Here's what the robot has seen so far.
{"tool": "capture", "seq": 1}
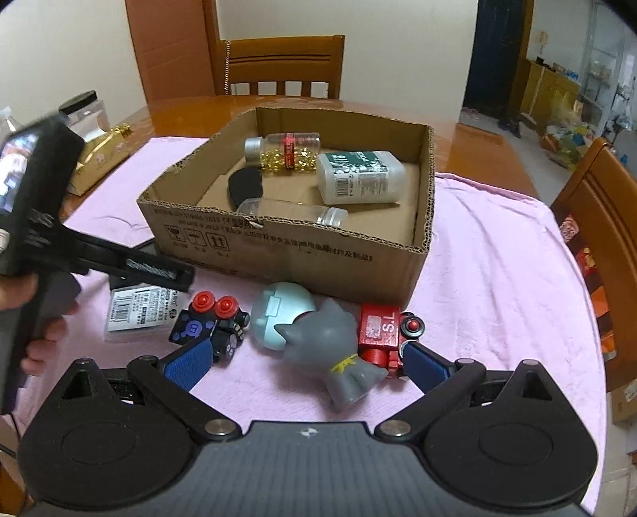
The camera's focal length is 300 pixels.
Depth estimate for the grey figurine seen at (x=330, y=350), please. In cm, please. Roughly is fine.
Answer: 19 cm
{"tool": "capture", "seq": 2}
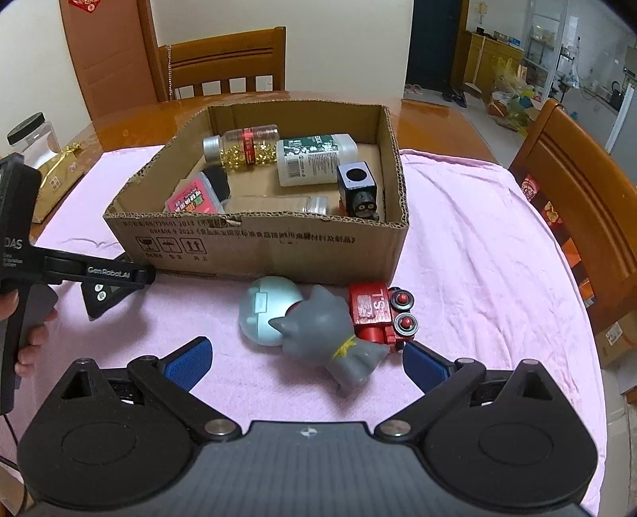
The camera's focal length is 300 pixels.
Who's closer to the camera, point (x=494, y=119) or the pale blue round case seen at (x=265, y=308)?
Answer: The pale blue round case seen at (x=265, y=308)
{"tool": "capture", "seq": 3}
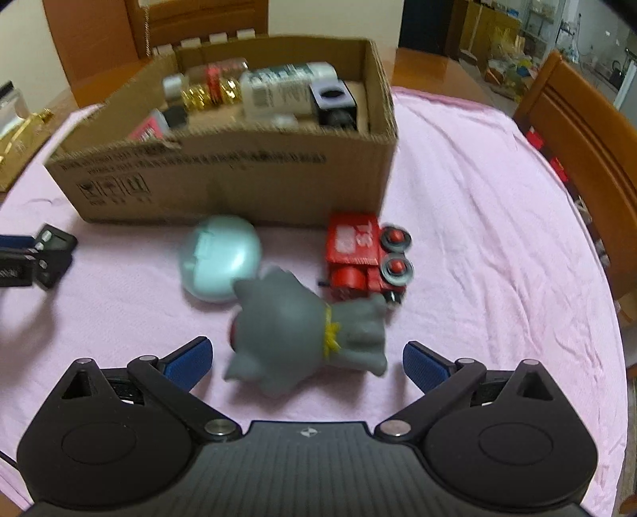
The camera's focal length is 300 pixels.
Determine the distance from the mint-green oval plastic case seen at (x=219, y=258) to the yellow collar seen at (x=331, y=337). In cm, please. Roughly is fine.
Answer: 8 cm
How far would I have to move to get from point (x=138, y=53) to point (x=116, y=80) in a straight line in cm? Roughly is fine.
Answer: 137 cm
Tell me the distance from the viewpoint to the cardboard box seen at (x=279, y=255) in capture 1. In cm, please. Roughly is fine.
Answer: 23 cm
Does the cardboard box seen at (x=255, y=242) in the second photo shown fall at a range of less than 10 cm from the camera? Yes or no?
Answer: No
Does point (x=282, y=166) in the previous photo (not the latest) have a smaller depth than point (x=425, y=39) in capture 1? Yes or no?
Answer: Yes
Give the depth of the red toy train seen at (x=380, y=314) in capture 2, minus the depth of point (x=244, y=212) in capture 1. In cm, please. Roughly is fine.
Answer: -6 cm
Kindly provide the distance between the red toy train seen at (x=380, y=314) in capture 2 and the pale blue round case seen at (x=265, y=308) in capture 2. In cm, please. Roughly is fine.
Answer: 9 cm
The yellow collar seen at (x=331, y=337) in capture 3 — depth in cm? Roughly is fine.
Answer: 13 cm
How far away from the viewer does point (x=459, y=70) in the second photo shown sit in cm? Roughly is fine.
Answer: 266 cm
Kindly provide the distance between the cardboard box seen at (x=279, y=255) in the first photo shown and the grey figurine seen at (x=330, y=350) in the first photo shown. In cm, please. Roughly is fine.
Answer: 9 cm
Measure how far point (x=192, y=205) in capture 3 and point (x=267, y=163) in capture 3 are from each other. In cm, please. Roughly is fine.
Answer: 7 cm
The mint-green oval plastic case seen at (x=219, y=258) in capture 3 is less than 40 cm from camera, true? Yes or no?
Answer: Yes
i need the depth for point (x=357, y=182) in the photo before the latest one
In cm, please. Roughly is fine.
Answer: 24 cm
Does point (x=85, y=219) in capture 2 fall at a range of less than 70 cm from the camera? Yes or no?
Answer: Yes
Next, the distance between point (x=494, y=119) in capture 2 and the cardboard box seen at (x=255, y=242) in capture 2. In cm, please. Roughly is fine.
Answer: 347 cm
